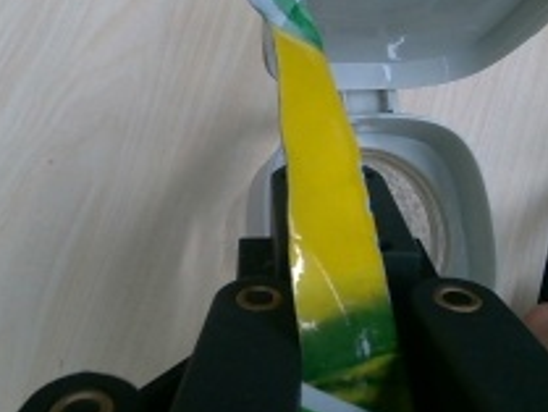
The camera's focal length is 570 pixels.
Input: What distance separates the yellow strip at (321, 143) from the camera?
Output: 3.3in
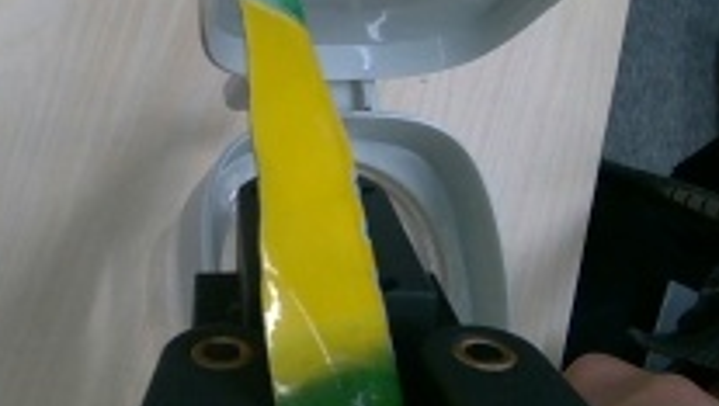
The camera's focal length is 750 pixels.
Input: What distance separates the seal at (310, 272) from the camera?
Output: 3.1in
